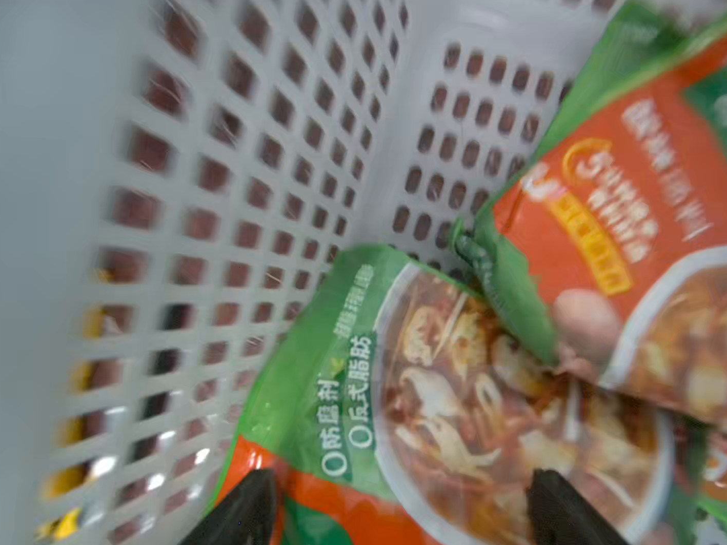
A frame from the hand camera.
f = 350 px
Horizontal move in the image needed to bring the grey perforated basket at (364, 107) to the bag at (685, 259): right.
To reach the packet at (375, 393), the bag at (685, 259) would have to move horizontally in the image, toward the left.
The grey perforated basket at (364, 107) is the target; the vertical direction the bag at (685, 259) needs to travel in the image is up.
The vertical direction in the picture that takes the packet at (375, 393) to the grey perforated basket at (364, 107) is up.
